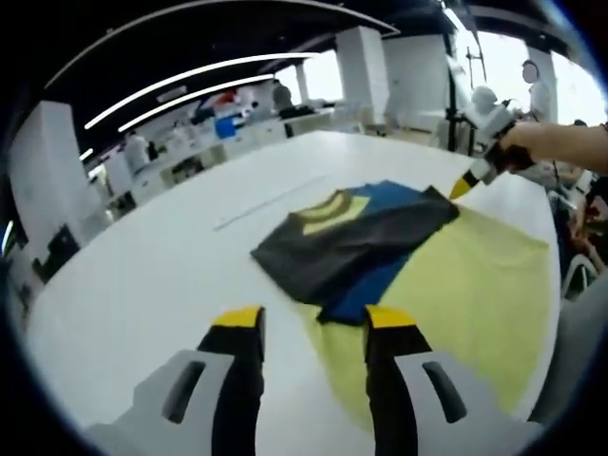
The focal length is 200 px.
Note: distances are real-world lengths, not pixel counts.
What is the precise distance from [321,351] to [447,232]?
247 millimetres

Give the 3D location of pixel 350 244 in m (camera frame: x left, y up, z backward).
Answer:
(-0.054, -0.029, -0.277)

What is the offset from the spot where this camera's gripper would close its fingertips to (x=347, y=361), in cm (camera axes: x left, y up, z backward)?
(-3.5, -7.6, -2.7)

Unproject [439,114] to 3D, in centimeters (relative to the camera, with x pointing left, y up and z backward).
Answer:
(-135.0, 114.9, -158.1)

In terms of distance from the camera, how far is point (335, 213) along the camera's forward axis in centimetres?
35.1

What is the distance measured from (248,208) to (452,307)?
416mm

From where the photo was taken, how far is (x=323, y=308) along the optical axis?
20.0 cm

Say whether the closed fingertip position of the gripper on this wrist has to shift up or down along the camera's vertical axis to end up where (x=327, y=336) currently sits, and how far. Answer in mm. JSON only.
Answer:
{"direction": "down", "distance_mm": 62}

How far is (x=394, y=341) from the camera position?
0.235 ft

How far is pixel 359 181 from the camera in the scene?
0.447m

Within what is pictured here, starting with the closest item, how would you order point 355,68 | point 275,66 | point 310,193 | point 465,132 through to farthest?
point 310,193
point 465,132
point 355,68
point 275,66

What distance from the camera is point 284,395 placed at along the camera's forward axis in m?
0.129

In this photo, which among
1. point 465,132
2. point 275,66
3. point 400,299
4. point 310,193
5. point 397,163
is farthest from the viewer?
point 275,66

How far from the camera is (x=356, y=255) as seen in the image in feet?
0.838

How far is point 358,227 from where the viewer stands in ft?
1.001

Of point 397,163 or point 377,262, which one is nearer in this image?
point 377,262

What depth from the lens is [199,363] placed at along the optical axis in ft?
0.175

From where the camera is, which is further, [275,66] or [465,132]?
[275,66]

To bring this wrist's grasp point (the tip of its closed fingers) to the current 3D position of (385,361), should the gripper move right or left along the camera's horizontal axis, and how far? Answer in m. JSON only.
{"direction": "right", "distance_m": 0.031}

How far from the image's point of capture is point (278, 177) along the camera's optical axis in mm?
562

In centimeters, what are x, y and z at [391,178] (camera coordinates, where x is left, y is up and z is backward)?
(-18.9, 10.7, -44.1)

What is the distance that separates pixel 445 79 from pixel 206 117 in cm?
601.1

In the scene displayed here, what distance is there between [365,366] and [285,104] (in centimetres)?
464.6

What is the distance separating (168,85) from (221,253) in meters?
6.080

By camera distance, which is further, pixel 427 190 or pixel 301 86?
pixel 301 86

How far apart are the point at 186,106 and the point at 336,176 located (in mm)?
6364

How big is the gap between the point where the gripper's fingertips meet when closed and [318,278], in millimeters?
112
